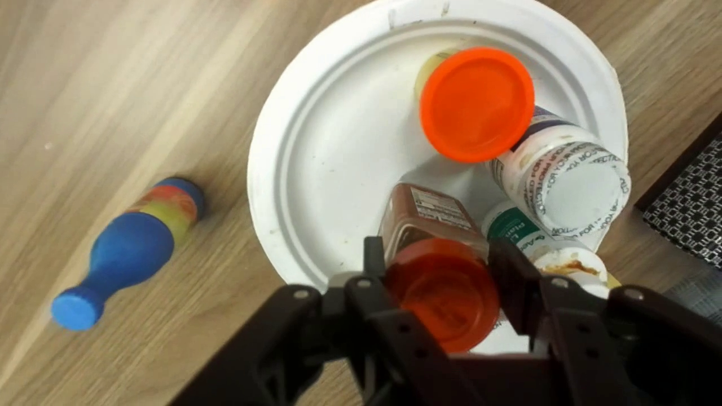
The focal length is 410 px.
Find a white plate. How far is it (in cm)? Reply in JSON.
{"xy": [339, 140], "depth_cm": 24.3}
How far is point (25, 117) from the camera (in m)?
0.234
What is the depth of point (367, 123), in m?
0.240
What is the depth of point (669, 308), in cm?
11.2
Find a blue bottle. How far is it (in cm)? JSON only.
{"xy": [136, 243], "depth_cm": 19.0}
